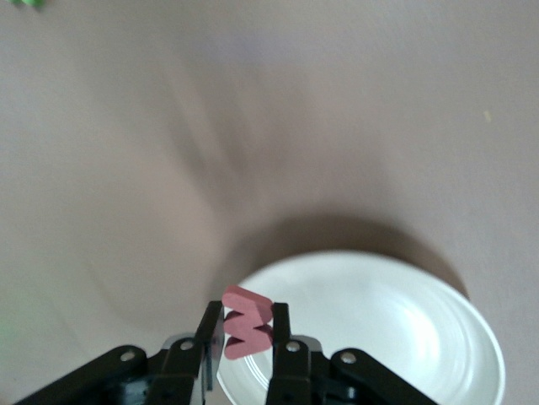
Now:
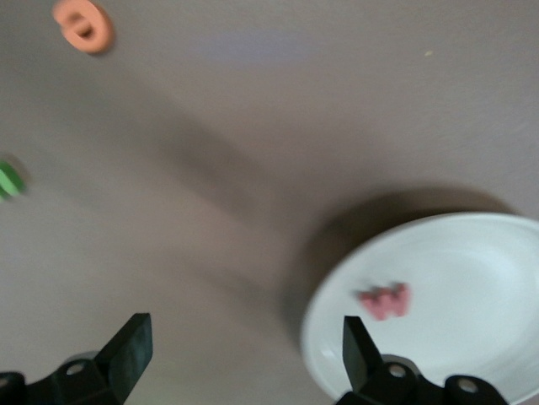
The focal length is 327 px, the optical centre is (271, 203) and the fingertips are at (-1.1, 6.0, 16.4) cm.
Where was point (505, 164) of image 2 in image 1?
[487, 257]
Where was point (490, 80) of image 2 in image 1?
[524, 173]
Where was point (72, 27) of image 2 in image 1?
out of view
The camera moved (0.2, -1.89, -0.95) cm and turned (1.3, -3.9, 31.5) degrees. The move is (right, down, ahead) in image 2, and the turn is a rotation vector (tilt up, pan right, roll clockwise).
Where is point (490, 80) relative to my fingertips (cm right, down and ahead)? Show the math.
Match in image 1: (524, 173)
Lens distortion: small
Corrected for the turn = (524, 173) rotated by (-1.3, 3.9, -31.5) degrees = (504, 39)
Disparity in y = 39 - 80 = -41 px
Pixels from centre = 39 - 203 = -164 px
Depth = (focal length × move down - pixels from centre × move ahead) / disparity = (327 × (-1.89) - (-164) × (-0.95)) / (-41) = (-618.03 - 155.8) / (-41) = -773.83 / (-41) = 18.9 cm
Right of the camera ≈ 12.8 cm
Down from the camera ≈ -7.2 cm
Offset = (right, down, depth) - fingertips = (12.8, -7.2, 18.9) - (-1.1, 6.0, 16.4) = (13.9, -13.2, 2.5) cm
If I closed now, would that point be between the fingertips? no
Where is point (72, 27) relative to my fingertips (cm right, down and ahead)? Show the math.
Match in image 1: out of view, so can't triangulate
Estimated depth ≈ 17.5 cm
Right of the camera ≈ -10.8 cm
Down from the camera ≈ -9.6 cm
Offset = (right, down, depth) - fingertips = (-10.8, -9.6, 17.5) - (-1.1, 6.0, 16.4) = (-9.7, -15.6, 1.1) cm
If I closed now, would that point be between the fingertips? no
